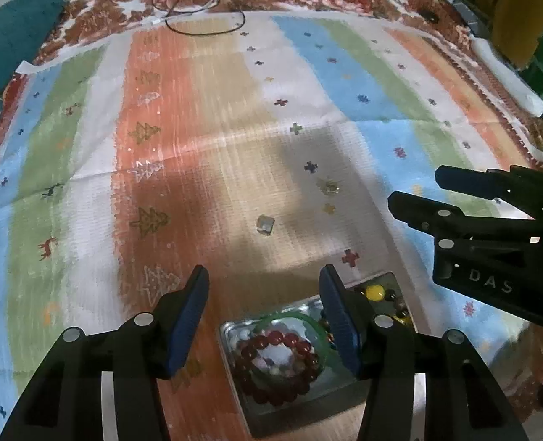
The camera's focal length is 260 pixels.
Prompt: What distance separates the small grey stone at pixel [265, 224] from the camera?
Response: About 26.3 centimeters.

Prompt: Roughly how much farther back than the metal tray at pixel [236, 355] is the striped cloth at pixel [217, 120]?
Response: About 11.7 centimeters.

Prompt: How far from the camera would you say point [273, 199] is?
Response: About 27.6 centimeters.

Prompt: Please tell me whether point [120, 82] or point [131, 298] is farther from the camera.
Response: Point [120, 82].

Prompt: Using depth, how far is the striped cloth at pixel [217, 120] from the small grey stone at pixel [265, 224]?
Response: About 15.6 centimeters.

